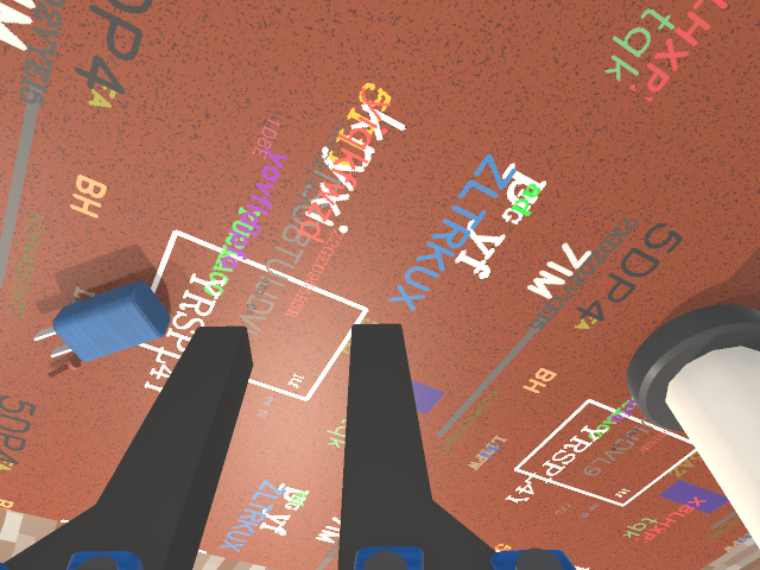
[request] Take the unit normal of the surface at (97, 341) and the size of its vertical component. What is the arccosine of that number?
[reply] About 0 degrees
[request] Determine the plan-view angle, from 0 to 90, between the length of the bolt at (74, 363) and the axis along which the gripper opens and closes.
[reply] About 28 degrees
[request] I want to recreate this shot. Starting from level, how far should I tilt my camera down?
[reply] About 55 degrees
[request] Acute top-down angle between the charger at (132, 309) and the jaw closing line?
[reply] About 19 degrees
